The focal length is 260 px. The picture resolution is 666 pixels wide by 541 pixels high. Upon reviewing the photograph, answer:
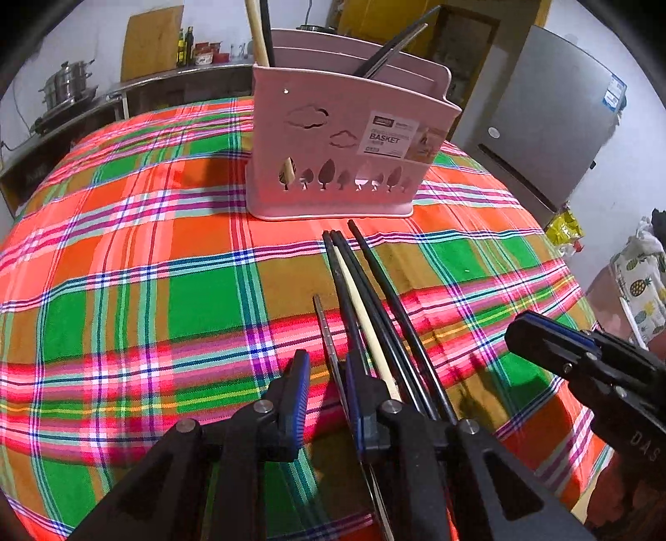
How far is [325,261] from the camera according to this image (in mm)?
166

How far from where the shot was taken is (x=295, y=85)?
0.10m

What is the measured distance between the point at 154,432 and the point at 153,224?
0.14 m

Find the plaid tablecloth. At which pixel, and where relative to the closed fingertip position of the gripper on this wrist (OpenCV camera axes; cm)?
(125, 250), offset (-14.1, -6.3, 0.3)

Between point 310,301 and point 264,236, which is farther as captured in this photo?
point 264,236

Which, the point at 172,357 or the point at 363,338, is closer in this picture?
the point at 172,357

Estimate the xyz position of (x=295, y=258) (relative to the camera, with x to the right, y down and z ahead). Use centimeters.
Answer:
(-2.2, -2.1, 16.3)

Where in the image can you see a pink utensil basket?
(334, 149)

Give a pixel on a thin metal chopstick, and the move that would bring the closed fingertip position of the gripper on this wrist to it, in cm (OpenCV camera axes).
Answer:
(327,332), offset (-0.1, -1.2, 0.7)

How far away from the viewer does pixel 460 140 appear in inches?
91.68

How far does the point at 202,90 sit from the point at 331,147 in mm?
1500

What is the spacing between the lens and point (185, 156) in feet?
0.66

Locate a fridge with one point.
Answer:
[554, 124]

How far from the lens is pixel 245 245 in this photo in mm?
159

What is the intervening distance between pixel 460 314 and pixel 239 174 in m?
0.22

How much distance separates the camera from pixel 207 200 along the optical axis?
176 mm

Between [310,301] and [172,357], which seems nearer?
[172,357]

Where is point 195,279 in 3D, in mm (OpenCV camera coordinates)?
(-80, -7, 138)

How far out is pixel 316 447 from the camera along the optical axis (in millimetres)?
103

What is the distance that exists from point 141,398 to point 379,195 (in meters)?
0.21

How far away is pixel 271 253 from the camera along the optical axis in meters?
0.16
